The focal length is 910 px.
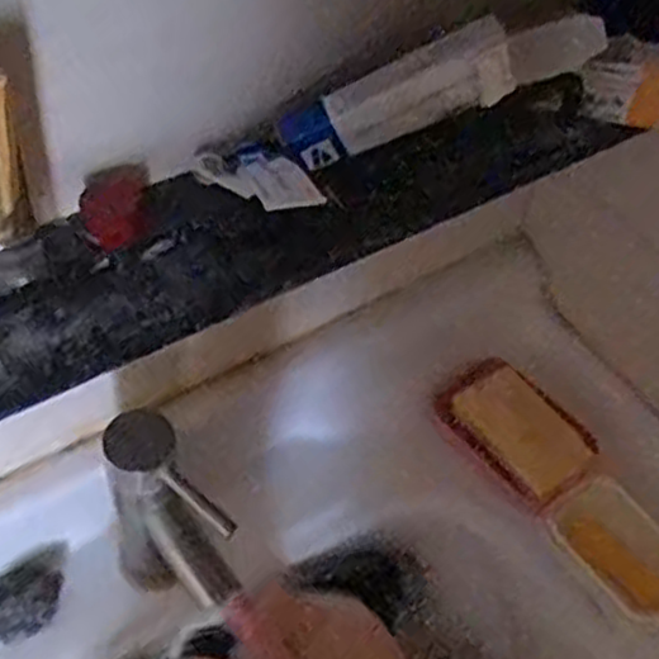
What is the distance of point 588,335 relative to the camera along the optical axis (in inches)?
31.74

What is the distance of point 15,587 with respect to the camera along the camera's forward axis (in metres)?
0.668

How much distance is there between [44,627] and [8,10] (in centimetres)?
44.4

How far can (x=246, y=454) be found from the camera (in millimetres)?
723

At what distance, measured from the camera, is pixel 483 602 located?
0.722 metres

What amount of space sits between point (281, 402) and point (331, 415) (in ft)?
0.139

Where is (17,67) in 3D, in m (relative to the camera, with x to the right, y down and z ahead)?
(-0.147, -0.123, 0.431)

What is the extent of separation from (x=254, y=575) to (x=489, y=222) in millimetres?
363

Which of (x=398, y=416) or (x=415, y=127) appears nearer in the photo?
(x=415, y=127)

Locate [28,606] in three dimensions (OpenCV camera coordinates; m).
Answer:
(-0.216, 0.199, 0.667)

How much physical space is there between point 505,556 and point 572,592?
0.058 metres

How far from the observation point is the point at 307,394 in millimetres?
746

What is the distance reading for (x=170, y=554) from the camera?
0.594 metres

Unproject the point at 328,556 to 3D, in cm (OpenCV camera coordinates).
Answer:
(0.0, 18.0, 72.5)

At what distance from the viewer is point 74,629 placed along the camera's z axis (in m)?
0.669

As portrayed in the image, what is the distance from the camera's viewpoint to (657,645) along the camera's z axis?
0.691 metres

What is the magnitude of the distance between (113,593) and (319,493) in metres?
0.173

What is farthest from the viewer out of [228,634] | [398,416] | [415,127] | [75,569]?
[398,416]

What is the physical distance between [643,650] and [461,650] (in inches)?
5.39

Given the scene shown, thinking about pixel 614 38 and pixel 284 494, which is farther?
pixel 284 494

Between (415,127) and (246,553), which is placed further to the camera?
(246,553)

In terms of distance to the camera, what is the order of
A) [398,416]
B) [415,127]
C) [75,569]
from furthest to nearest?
[398,416] → [75,569] → [415,127]

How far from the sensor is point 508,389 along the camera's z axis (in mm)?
771
